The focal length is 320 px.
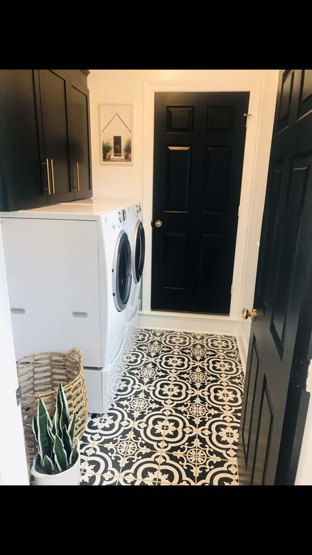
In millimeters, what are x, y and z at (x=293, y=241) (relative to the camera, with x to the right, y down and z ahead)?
(363, -93, 853)

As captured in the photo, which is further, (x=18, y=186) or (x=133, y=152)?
(x=133, y=152)

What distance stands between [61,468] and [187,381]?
1.22 meters

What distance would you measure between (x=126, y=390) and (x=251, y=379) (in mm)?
1124

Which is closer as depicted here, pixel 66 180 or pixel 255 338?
pixel 255 338

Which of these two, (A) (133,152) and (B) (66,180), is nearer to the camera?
(B) (66,180)

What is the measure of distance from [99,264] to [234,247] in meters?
1.64

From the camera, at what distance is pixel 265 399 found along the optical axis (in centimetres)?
109

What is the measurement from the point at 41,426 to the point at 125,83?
263cm

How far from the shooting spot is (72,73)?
2.17 meters

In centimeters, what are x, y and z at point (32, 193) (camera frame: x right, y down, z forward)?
(-66, -45, 173)

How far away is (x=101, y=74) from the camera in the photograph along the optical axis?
2.70m

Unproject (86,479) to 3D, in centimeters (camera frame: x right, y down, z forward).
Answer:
(-34, 98, 157)

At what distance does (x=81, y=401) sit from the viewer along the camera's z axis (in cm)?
161

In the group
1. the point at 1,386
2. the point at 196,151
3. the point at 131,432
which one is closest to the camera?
the point at 1,386

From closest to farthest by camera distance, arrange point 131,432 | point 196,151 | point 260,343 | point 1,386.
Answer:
point 1,386
point 260,343
point 131,432
point 196,151

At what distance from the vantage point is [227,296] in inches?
122

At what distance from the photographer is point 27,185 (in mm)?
1681

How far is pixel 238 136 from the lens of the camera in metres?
2.73

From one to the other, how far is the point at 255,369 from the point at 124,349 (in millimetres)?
1194

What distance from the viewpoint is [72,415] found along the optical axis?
4.58 feet

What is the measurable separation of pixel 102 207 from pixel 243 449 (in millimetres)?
1517

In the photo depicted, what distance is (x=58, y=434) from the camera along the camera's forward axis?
1.37 m
